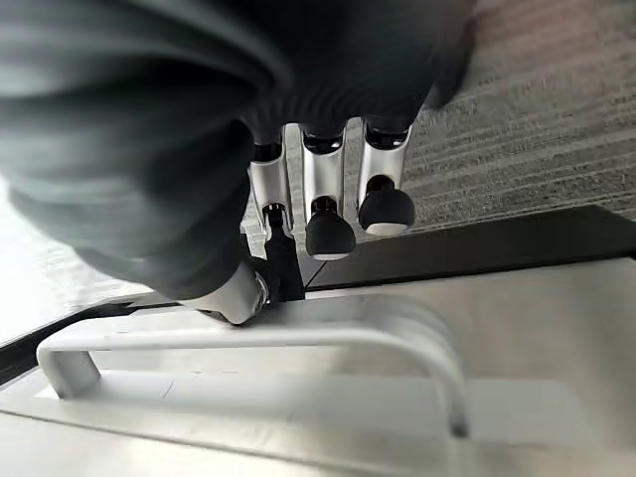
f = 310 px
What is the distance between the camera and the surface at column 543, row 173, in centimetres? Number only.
45.9
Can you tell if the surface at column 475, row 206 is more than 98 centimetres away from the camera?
no
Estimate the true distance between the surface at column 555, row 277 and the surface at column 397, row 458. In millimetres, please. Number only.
221
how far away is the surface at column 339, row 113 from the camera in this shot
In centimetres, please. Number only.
6.8
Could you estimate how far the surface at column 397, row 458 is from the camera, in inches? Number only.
3.3
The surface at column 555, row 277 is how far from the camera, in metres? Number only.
0.231
